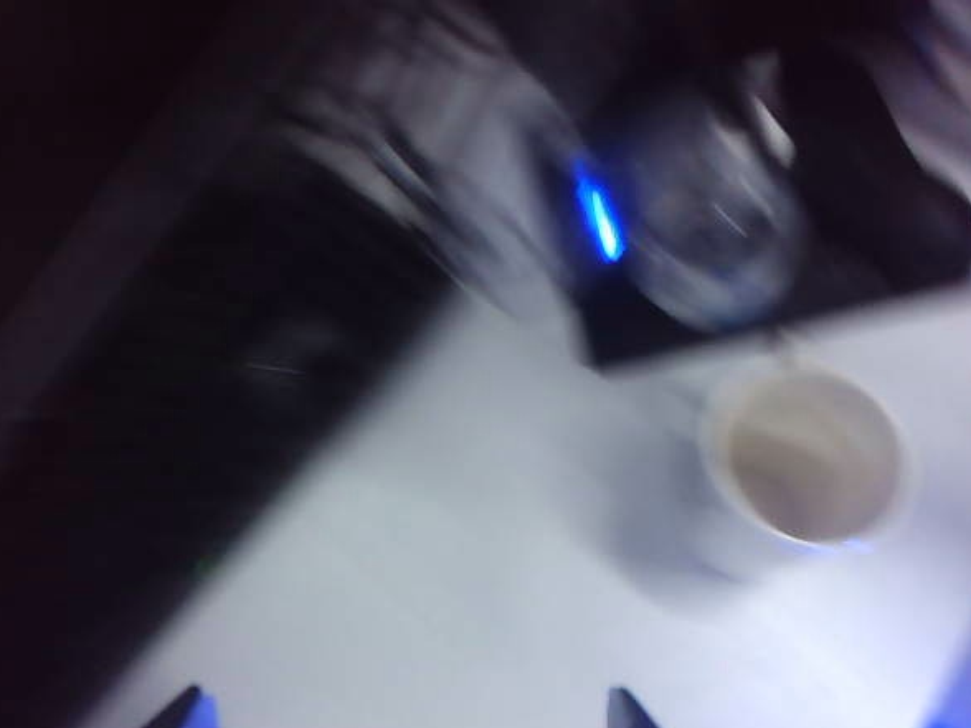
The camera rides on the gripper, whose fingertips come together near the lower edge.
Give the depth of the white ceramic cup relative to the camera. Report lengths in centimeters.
approximately 35.7 cm

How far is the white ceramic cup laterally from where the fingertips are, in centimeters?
right 18.2 cm

